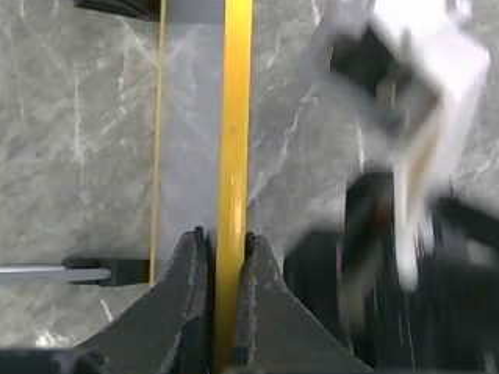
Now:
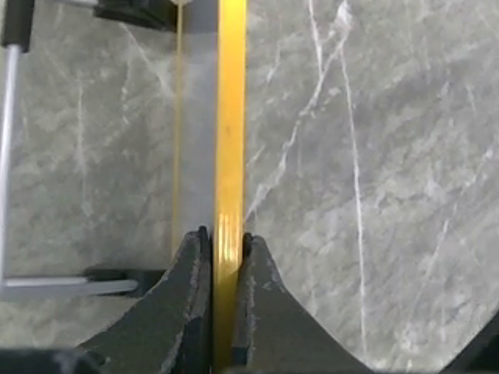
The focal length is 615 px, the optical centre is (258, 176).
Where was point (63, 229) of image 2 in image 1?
[61, 217]
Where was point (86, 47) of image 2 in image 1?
[82, 38]
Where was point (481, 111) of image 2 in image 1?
[494, 95]
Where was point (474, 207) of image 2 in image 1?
[488, 193]
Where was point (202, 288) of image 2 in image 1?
on the gripper
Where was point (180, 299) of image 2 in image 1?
on the gripper
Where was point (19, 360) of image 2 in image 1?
on the gripper
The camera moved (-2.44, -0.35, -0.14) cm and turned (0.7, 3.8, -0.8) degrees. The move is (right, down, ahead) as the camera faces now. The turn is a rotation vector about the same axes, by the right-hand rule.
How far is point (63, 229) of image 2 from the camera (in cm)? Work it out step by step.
In image 1: (61, 217)
Lens distortion: small
With the camera's turn undone = (61, 217) rotated by (-0.7, -3.8, 0.8) degrees = (14, 223)
Parallax in x = 14 - 63 = -49 px
Pixels from centre = 14 - 258 = -244 px
Depth = (focal length * move right - pixels from centre * move ahead) / parallax = (615 * (-2.44) - (-244) * (-0.14)) / (-49) = (-1500.6 - 34.16) / (-49) = -1534.76 / (-49) = 31.3 cm
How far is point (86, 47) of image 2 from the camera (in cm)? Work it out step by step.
In image 1: (82, 38)
Lens distortion: small
With the camera's turn undone = (82, 38) rotated by (-0.7, -3.8, 0.8) degrees = (39, 40)
Parallax in x = 39 - 86 = -47 px
Pixels from centre = 39 - 258 = -219 px
Depth = (focal length * move right - pixels from centre * move ahead) / parallax = (615 * (-2.44) - (-219) * (-0.14)) / (-47) = (-1500.6 - 30.66) / (-47) = -1531.26 / (-47) = 32.6 cm
